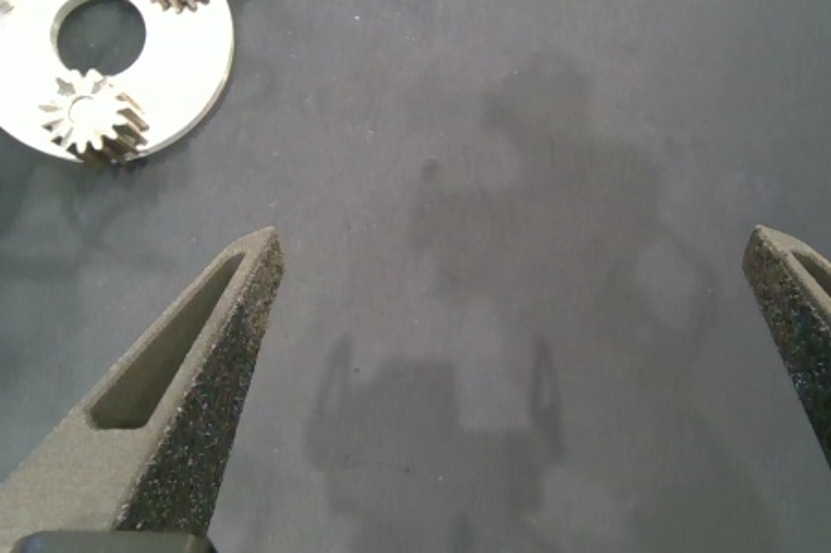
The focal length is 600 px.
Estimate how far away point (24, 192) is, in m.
0.313
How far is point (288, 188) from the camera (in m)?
0.324
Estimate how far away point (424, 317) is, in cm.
32.1
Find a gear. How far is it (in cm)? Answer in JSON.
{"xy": [94, 124], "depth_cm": 29.9}
